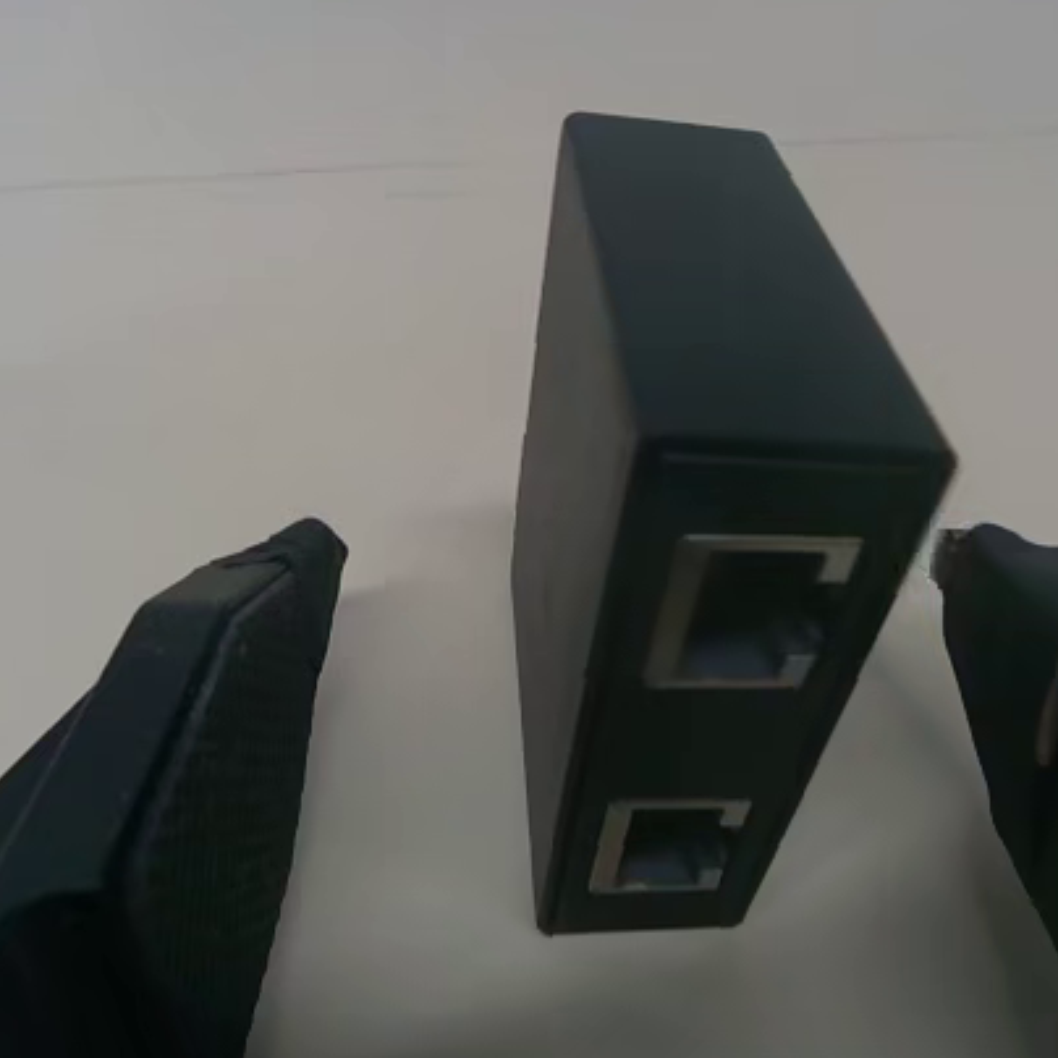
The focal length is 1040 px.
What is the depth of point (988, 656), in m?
0.09
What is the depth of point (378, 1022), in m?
0.08
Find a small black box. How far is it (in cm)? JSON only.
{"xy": [742, 462], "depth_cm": 6.2}
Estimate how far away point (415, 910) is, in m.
0.09
